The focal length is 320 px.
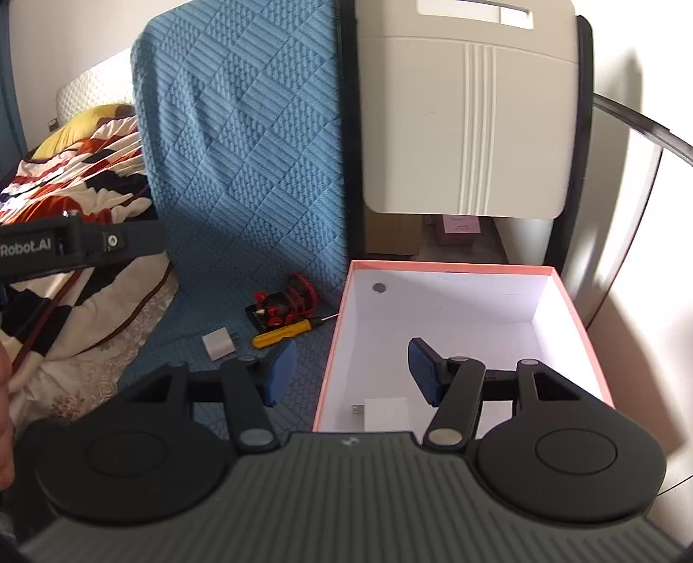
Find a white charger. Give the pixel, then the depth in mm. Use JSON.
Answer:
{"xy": [386, 414], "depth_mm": 350}

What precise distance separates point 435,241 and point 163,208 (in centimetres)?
106.1

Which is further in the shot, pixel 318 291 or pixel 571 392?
pixel 318 291

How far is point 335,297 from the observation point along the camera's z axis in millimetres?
520

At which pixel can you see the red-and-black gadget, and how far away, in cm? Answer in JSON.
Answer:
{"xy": [283, 305], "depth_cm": 49.0}

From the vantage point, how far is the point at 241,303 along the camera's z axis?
1.827 feet

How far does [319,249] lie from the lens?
1.595 feet

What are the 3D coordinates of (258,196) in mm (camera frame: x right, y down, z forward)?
(-139, -107, 456)

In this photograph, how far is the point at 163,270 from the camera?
1.737ft

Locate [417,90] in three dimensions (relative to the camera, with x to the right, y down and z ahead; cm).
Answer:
(7.9, -21.7, 34.1)

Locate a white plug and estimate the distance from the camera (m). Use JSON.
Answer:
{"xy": [220, 343], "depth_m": 0.454}

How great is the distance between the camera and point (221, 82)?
36.8 centimetres

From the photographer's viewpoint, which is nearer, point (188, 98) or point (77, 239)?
point (77, 239)

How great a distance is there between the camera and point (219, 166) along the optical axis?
1.437 feet

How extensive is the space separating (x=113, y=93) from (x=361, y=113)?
1712mm

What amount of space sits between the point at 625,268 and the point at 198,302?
759 mm

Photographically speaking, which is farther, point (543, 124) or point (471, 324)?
point (471, 324)

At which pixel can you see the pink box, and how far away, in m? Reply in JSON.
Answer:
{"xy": [467, 270], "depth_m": 0.433}

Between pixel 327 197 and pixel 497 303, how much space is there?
0.300 metres

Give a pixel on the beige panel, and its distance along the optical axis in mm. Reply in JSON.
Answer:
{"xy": [467, 121], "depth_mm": 353}

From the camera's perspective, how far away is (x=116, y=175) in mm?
563

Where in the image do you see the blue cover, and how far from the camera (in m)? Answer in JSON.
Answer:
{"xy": [242, 173], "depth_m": 0.441}

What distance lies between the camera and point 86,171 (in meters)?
0.654
